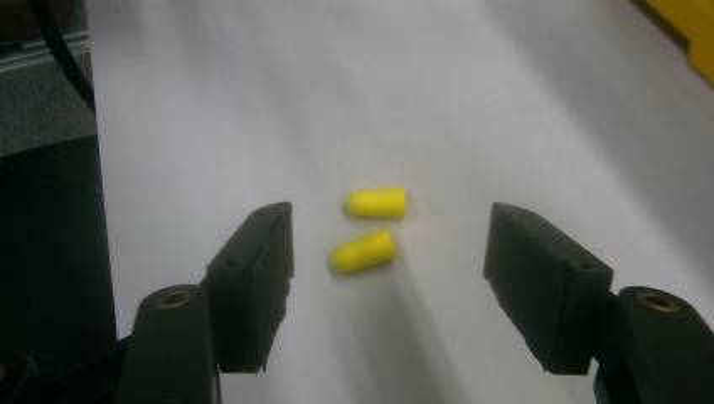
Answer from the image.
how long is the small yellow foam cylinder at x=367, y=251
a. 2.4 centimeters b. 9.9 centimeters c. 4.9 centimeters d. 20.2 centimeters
a.
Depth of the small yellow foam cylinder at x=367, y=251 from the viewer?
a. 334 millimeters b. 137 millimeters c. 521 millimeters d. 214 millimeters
b.
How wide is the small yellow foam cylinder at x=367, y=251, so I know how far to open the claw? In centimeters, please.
1.1 centimeters
